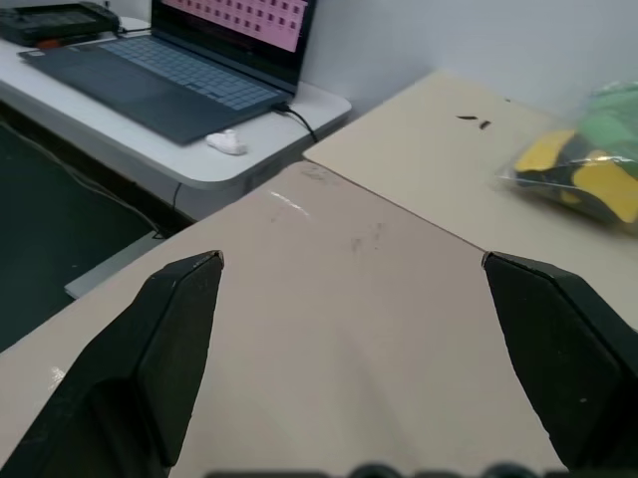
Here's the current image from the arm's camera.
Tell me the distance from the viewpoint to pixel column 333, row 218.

Approximately 11.0 inches.

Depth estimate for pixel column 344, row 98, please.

Approximately 26.2 inches.

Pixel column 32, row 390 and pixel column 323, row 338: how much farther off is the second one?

Approximately 1.8 inches.

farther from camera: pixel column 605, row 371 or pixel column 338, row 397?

Pixel column 338, row 397.

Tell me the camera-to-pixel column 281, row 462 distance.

Approximately 6.0 inches.

